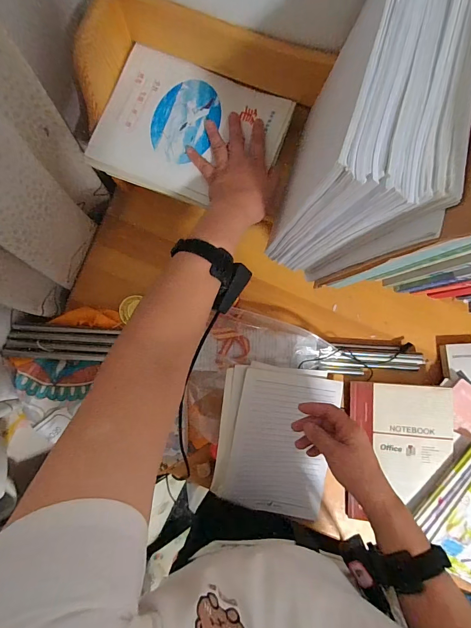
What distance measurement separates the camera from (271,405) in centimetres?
59.5

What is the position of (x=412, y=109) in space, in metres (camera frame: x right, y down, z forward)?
(0.129, -0.149, 0.245)

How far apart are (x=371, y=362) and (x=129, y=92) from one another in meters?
0.600

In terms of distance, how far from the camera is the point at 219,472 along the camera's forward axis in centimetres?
57.7

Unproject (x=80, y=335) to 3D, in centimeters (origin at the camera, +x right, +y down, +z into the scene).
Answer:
(-29.1, 4.0, 62.8)

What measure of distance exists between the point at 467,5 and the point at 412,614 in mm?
547

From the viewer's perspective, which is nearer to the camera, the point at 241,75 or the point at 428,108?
the point at 428,108

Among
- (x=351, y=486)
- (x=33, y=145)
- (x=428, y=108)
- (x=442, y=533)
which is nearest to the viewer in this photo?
(x=428, y=108)

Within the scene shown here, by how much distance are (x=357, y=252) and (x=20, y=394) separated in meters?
0.612

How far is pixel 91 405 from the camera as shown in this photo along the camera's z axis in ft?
0.878

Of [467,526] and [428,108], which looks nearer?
[428,108]

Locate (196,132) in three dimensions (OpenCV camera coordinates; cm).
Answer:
(-5.8, -26.7, 49.6)

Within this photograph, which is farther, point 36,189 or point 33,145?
point 33,145

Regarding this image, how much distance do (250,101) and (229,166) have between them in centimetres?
12.5

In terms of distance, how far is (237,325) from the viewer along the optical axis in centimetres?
61.5

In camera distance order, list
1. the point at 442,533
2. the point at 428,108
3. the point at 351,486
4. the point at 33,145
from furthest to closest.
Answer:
the point at 442,533 → the point at 33,145 → the point at 351,486 → the point at 428,108

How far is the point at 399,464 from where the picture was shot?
0.597 meters

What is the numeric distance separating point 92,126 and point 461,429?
2.602ft

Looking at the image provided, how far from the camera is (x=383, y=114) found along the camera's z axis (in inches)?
9.61

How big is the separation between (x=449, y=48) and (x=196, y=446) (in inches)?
24.80

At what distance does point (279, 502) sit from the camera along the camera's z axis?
61.1 centimetres

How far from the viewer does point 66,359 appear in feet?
2.068

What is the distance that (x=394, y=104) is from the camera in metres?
0.245
